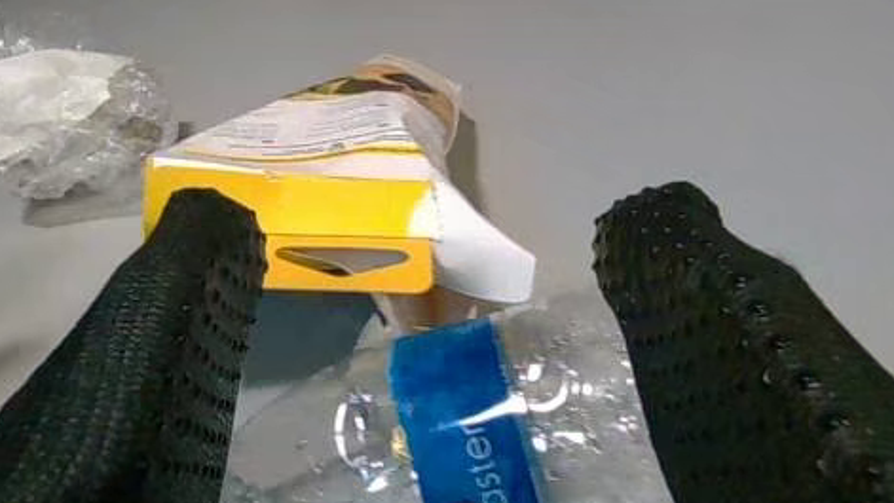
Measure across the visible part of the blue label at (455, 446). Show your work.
Real size ≈ 2.3 cm
Endpoints: (413, 457), (523, 429)
Apparent size = √((523 − 413)² + (457 − 429)²) = 114 px
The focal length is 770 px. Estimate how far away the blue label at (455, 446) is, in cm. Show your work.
Distance from the camera = focal length × real size / apparent size = 770 × 2.3 / 114 = 15.5 cm
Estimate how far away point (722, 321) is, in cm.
7.4
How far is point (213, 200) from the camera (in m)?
0.10
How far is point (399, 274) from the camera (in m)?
0.20
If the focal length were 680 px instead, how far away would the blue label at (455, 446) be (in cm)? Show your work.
Distance from the camera = focal length × real size / apparent size = 680 × 2.3 / 114 = 13.7 cm
